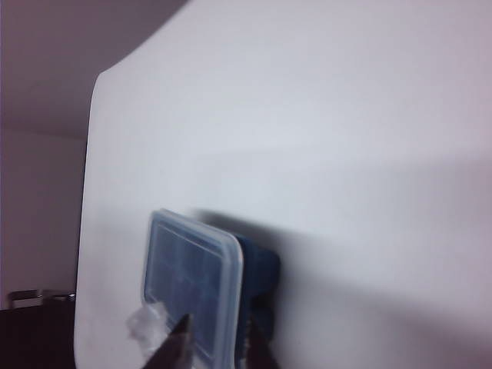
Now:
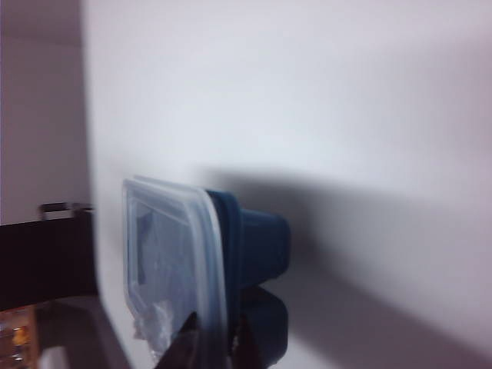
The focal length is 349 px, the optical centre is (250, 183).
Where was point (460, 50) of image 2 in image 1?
[325, 123]
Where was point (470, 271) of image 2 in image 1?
[340, 241]
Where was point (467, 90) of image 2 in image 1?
[329, 143]
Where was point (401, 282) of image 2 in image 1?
[309, 260]
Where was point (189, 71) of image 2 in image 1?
[175, 144]
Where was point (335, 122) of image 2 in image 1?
[270, 168]
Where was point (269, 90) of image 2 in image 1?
[231, 153]
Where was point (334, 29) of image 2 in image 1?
[267, 114]
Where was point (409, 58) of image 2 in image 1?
[304, 129]
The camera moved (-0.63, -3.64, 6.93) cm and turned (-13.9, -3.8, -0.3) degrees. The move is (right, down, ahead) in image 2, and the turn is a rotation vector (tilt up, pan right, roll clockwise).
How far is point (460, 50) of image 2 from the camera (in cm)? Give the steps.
Match in image 1: (325, 123)
Lens distortion: small
Corrected for the turn = (325, 123) rotated by (13.9, 3.8, 0.3) degrees = (357, 29)
Shift in x = 357 − 460 = -103 px
Pixels from centre = 357 − 250 = 107 px
Depth = (focal length × move right − pixels from centre × move ahead) ÷ shift = (349 × (-0.63) − 107 × 6.93) ÷ (-103) = (-219.87 − 741.51) ÷ (-103) = -961.38 ÷ (-103) = 9.3 cm
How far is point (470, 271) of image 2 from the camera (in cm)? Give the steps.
Match in image 1: (340, 241)
Lens distortion: small
Corrected for the turn = (340, 241) rotated by (13.9, 3.8, 0.3) degrees = (364, 157)
Shift in y = 157 − 271 = -114 px
Pixels from centre = 157 − 183 = -26 px
Depth = (focal length × move down − pixels from centre × move ahead) ÷ shift = (349 × (-3.64) − (-26) × 6.93) ÷ (-114) = (-1270.36 − (-180.18)) ÷ (-114) = -1090.18 ÷ (-114) = 9.6 cm
